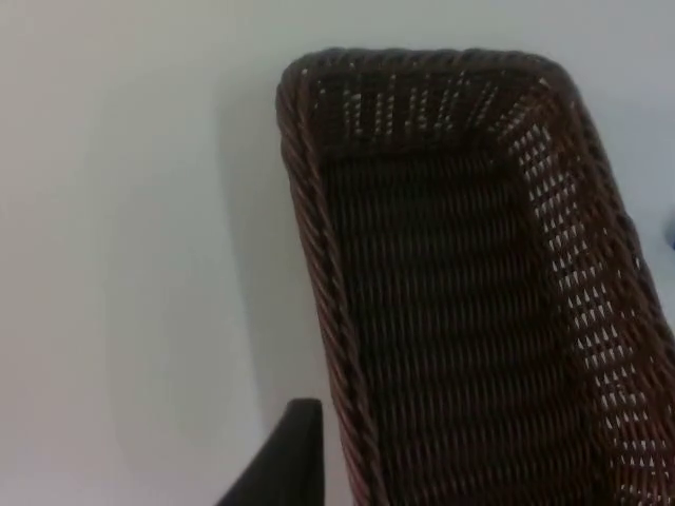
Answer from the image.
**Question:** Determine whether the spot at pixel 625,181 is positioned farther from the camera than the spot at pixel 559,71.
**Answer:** yes

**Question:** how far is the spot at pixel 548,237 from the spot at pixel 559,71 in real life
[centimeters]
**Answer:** 10.2 cm

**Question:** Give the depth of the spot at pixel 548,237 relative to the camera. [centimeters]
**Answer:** 41.0 cm

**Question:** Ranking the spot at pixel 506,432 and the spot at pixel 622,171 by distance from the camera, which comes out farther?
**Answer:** the spot at pixel 622,171

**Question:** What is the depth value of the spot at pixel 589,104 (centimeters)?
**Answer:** 49.2 cm

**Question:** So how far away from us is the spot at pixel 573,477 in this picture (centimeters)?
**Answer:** 37.3 cm

